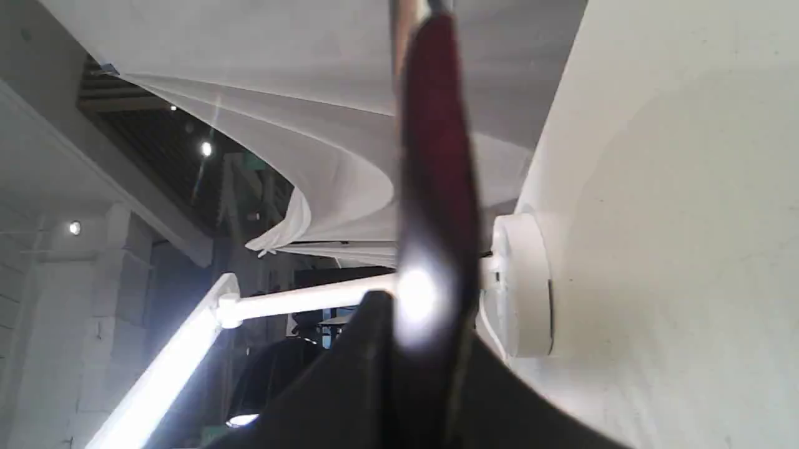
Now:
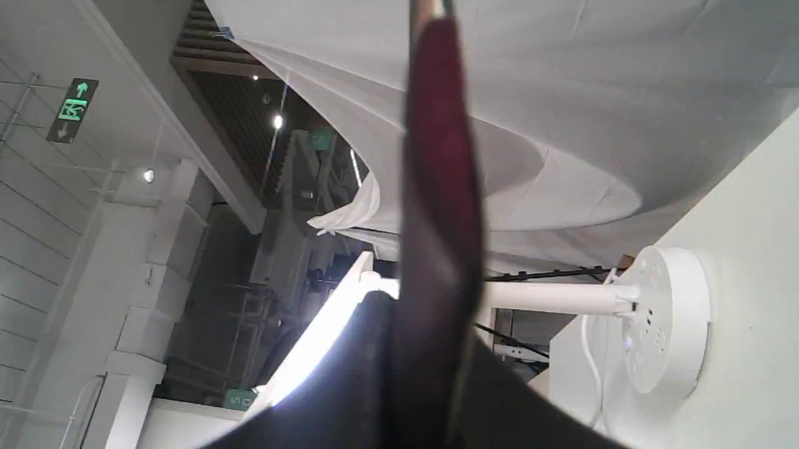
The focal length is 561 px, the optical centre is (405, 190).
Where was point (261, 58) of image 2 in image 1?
[151, 89]
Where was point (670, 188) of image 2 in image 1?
hidden
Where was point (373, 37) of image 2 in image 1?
[262, 51]
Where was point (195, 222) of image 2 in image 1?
[138, 266]
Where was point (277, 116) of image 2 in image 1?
[205, 143]
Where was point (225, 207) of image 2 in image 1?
[167, 245]
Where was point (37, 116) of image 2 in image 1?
out of view
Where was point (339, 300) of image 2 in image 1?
[195, 332]
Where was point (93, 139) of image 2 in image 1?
[14, 200]
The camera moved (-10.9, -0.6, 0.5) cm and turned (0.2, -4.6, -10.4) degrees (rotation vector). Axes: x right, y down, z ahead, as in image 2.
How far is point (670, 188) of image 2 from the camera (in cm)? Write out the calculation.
Match in image 1: hidden, so can't triangulate
Depth ≈ 214.8 cm
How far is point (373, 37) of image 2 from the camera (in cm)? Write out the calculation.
Match in image 1: (262, 51)
Lens distortion: small
Without the rotation = (262, 51) rotated by (-0.2, 4.6, 10.4) degrees = (336, 36)
Disparity in x = 336 - 373 = -37 px
Pixels from centre = 336 - 405 = -69 px
Depth = (focal length × move right - pixels from centre × move ahead) / disparity = (561 × (-10.9) - (-69) × 0.5) / (-37) = (-6114.9 - (-34.5)) / (-37) = -6080.4 / (-37) = 164.3 cm
